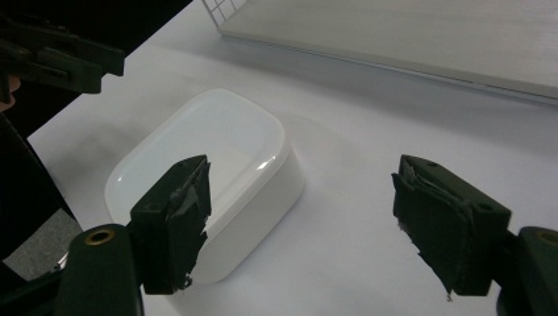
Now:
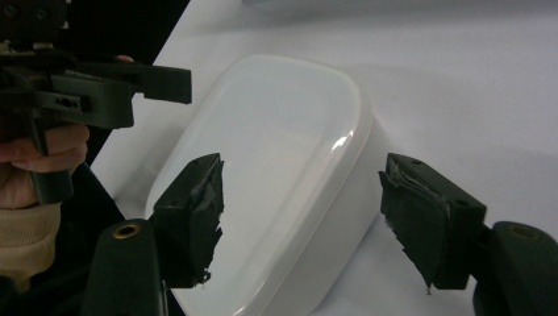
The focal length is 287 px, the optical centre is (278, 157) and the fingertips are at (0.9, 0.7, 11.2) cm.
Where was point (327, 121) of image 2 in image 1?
[260, 147]
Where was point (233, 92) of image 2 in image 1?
[200, 112]
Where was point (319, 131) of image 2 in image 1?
[254, 152]
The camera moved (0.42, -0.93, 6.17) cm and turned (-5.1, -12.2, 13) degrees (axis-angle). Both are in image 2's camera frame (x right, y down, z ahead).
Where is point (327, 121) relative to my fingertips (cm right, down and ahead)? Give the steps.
In image 1: (260, 147)
Lens distortion: small, but the point shifts too little to triangulate reliably
Depth: about 11.5 cm
Right of the camera = (x - centre x) * depth / focal length = (327 - 278) * 11.5 / 287 = 2.0 cm
Down from the camera = (y - centre y) * depth / focal length = (121 - 157) * 11.5 / 287 = -1.4 cm
Offset = (right, down, depth) - fingertips = (2.0, -1.4, 11.5) - (0.9, 0.7, 11.2) = (1.1, -2.1, 0.3) cm
Between the fingers? no
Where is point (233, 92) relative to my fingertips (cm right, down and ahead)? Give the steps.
In image 1: (200, 112)
Lens distortion: small
Corrected for the turn = (200, 112) rotated by (5.1, 12.2, -13) degrees = (251, 99)
Shift in x = 251 - 233 = 18 px
Pixels from centre = 251 - 278 = -27 px
Depth = (focal length * move right - pixels from centre * move ahead) / shift = (287 * 0.42 - (-27) * 6.17) / 18 = (120.54 - (-166.59)) / 18 = 287.13 / 18 = 16.0 cm
Right of the camera = (x - centre x) * depth / focal length = (233 - 278) * 16.0 / 287 = -2.5 cm
Down from the camera = (y - centre y) * depth / focal length = (92 - 157) * 16.0 / 287 = -3.6 cm
Offset = (right, down, depth) - fingertips = (-2.5, -3.6, 16.0) - (0.9, 0.7, 11.2) = (-3.4, -4.3, 4.8) cm
Between the fingers? no
